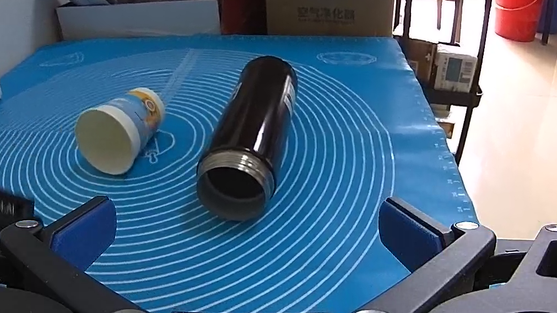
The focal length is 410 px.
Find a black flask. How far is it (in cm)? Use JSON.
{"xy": [238, 172], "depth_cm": 30.9}
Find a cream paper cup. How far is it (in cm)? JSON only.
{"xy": [113, 132], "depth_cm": 36.6}
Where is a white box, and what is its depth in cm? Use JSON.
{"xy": [455, 68], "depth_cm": 76.1}
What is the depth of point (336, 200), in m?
0.34
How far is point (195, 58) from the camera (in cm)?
64.7
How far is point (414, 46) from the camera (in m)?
0.78
